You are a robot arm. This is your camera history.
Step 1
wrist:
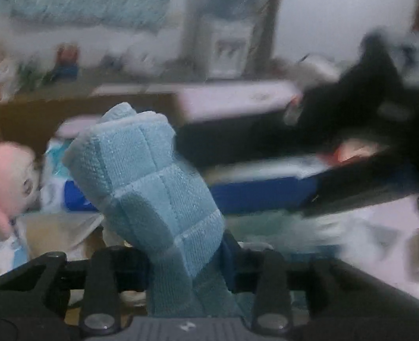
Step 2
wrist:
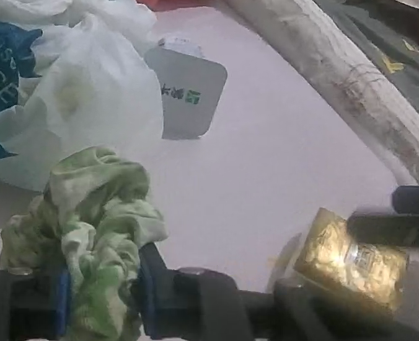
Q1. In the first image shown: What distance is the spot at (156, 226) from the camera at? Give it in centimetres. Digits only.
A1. 10.1

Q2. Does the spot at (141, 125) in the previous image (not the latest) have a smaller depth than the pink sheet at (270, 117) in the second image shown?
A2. yes

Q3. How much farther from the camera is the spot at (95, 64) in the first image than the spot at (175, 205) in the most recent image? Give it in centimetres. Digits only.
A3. 130.3

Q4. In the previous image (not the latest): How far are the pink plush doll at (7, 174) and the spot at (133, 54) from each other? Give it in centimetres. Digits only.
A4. 145.3

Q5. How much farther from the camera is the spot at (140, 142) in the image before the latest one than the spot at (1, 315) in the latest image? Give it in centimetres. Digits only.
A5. 2.5

